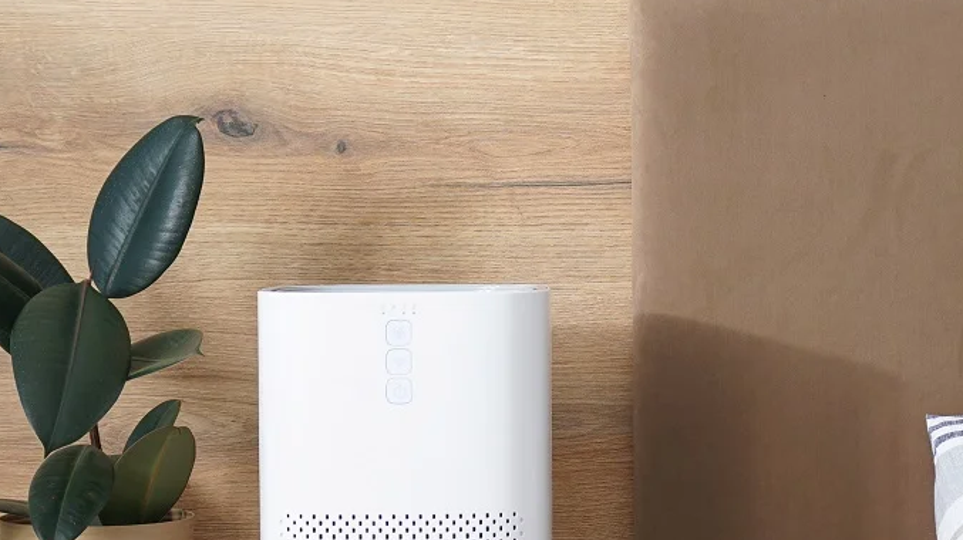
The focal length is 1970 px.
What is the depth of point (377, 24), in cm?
155.5
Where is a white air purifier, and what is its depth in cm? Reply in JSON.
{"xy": [403, 510], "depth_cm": 133.3}
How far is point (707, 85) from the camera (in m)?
1.494
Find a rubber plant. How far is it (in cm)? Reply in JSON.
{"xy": [87, 341], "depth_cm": 133.0}
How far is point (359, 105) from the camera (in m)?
1.557
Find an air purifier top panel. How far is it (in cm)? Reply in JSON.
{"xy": [411, 289], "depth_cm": 140.0}
